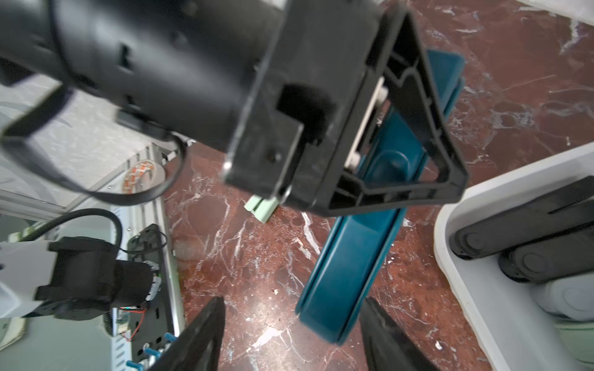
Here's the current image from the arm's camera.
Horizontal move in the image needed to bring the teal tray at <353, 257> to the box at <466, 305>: right.
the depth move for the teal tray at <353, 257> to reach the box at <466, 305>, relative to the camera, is farther
